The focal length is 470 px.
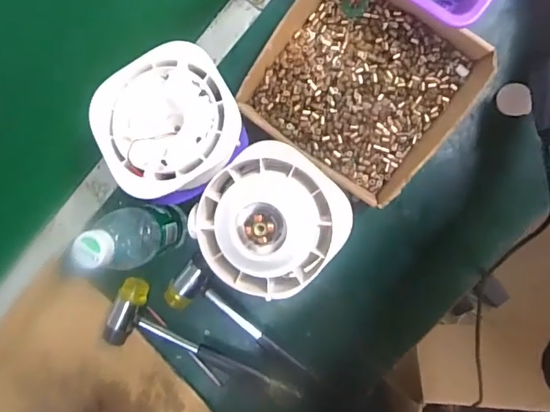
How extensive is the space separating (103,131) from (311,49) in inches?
9.65

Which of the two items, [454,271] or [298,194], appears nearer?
[298,194]

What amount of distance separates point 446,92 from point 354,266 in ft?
0.755

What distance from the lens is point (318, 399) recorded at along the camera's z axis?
1.837 ft

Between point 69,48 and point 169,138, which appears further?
point 69,48

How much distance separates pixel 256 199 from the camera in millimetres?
437

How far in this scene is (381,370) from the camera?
54.9 centimetres

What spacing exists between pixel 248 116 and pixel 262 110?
48 millimetres

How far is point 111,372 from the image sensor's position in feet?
2.049

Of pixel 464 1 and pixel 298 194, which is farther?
pixel 464 1

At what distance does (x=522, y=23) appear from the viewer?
0.519 meters

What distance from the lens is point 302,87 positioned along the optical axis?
0.522 meters

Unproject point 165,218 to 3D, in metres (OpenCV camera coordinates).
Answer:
(-0.122, 0.013, 0.529)

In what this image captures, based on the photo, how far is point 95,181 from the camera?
0.609 metres

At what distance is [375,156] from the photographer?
1.757 ft

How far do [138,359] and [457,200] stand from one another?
17.42 inches

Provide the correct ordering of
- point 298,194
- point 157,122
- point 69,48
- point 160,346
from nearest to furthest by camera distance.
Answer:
point 298,194 → point 157,122 → point 160,346 → point 69,48

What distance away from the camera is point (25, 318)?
25.37 inches

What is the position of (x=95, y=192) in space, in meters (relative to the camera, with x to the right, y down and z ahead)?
(-0.233, -0.018, 0.609)

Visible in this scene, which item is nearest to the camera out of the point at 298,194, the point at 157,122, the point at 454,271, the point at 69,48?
the point at 298,194

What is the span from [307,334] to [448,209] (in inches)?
8.82

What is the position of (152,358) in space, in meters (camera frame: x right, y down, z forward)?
(-0.156, 0.192, 0.616)

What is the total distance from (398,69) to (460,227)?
0.656 ft
